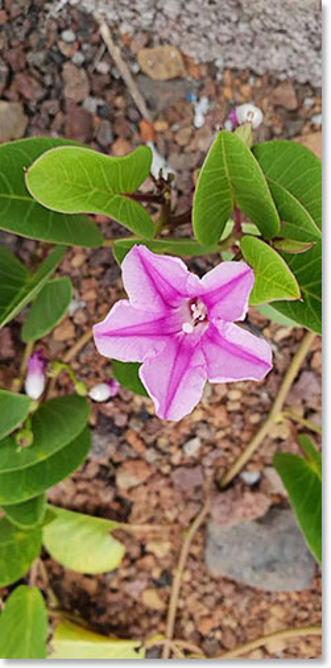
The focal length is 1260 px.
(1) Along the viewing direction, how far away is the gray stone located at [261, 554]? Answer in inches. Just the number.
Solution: 22.1
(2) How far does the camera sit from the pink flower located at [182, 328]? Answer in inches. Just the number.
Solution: 15.7
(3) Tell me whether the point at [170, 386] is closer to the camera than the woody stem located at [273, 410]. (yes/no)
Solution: Yes.
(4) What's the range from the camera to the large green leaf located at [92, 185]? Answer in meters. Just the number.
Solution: 0.415
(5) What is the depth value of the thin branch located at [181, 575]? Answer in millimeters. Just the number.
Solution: 569
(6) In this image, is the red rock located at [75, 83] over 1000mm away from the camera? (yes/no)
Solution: No.
